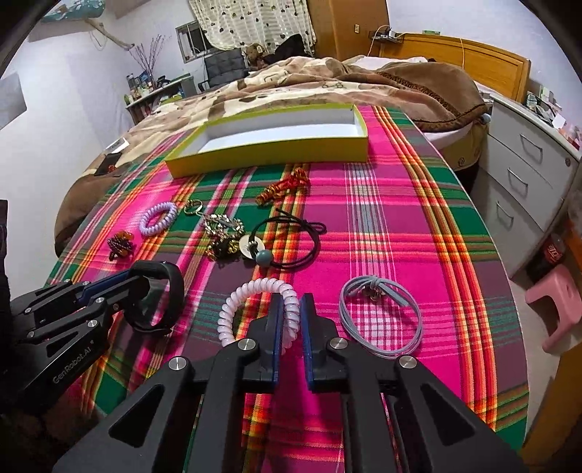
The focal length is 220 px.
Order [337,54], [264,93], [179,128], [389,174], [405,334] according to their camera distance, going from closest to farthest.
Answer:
[405,334] → [389,174] → [179,128] → [264,93] → [337,54]

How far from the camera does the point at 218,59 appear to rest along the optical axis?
1779 millimetres

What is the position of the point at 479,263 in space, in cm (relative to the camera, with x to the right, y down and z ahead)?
(15.4, 1.6, 13.2)

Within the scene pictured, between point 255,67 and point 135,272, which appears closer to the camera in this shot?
point 135,272

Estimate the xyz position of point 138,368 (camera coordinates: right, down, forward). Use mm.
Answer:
(-113, 93, 120)

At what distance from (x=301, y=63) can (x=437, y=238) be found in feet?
4.939

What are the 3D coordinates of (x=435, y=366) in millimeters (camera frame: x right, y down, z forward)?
(87, 73, 97)

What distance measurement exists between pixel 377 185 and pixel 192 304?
0.667ft

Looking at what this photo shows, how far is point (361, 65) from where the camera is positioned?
1.177 m

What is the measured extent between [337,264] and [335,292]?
0.076 ft

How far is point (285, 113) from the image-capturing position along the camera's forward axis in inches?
13.62

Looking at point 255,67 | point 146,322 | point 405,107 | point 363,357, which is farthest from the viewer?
point 255,67

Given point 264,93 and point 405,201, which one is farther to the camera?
point 264,93

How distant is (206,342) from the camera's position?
0.132m

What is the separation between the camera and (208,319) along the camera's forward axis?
0.144 meters

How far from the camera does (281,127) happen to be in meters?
0.355

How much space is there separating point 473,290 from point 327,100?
0.739 metres

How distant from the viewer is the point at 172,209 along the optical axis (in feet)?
0.759

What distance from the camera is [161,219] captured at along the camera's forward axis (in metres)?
0.237

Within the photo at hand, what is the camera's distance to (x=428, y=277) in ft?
0.452

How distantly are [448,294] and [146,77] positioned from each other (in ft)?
10.320

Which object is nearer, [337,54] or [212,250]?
[212,250]

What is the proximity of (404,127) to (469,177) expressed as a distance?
67.3cm
